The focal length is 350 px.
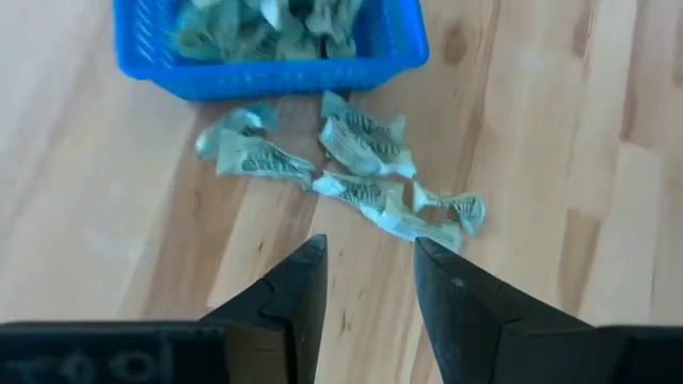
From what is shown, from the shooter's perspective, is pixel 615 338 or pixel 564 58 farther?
pixel 564 58

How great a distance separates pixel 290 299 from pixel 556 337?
0.044 metres

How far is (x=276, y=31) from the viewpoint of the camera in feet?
0.658

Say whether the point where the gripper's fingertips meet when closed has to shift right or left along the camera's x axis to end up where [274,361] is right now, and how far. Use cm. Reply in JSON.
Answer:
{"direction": "left", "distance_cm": 2.1}

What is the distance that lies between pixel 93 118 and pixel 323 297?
7.24 inches

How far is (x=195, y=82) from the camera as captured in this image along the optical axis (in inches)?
6.77

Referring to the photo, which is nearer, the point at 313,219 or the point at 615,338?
the point at 615,338

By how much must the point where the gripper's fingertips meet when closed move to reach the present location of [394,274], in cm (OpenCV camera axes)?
(2.2, 3.1, 10.8)

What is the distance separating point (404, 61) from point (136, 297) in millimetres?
192

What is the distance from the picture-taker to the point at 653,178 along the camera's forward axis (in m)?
0.269

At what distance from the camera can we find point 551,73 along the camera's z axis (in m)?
0.263

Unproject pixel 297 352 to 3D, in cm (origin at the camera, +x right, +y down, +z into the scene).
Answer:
(-0.9, 3.0, 6.7)

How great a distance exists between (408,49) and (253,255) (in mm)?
145

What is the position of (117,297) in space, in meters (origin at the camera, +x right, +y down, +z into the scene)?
(-0.123, 0.055, 0.185)

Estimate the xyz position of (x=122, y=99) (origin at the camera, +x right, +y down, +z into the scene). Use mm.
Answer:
(-129, -56, 199)

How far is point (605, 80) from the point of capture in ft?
0.896

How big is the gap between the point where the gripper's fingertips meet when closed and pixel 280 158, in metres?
0.113

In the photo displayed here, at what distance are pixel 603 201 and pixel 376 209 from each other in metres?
0.181

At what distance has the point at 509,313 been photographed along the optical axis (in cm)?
6.2

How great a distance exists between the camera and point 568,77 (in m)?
0.266

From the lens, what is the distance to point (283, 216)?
0.686 feet

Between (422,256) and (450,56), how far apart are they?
19.8 centimetres

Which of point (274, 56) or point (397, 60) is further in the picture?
point (274, 56)

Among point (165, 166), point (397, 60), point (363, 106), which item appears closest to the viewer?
point (397, 60)

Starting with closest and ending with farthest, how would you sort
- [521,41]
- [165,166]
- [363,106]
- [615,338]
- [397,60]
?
[615,338]
[397,60]
[165,166]
[363,106]
[521,41]

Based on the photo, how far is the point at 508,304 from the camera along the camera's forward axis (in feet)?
0.214

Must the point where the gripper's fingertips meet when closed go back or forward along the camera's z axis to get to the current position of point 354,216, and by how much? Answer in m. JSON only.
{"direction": "forward", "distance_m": 0.108}
